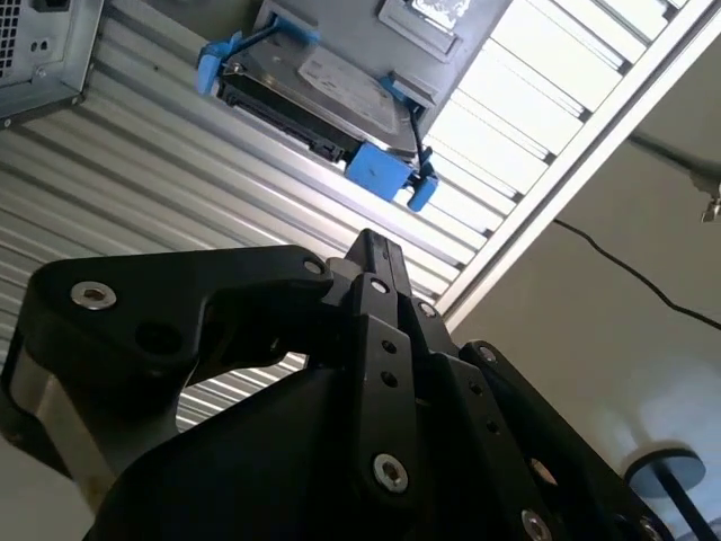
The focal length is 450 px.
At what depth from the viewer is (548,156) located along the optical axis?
36.2 cm

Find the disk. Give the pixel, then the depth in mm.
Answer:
(328, 95), 218 mm

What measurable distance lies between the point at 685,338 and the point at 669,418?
1.439 ft

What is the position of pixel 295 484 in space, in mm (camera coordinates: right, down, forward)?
(-9, 30, 63)

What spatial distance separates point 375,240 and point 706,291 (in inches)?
40.80

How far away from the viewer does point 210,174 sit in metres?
0.370

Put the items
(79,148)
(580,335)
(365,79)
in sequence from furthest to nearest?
(580,335) → (79,148) → (365,79)

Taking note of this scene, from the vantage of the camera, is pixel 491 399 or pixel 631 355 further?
pixel 631 355

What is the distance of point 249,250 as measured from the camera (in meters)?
0.103

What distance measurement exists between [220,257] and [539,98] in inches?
12.56

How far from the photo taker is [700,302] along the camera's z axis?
0.920m

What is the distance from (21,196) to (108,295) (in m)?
0.406

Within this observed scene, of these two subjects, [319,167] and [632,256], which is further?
[632,256]

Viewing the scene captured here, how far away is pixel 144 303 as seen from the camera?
0.244ft

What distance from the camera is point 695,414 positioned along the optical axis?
5.507ft

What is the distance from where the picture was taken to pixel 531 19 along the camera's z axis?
1.013 ft

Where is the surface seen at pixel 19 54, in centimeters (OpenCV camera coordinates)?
(-20.7, -13.1, 26.9)

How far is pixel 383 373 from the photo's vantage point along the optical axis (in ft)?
0.274
